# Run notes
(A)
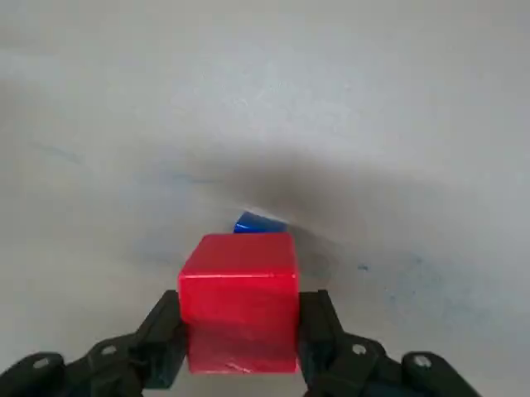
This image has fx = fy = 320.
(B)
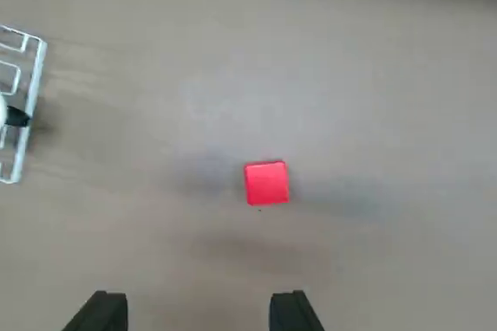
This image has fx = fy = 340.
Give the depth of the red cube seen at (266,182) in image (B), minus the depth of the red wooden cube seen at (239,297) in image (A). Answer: 27.5 centimetres
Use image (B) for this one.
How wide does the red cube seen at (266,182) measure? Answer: 5.1 centimetres
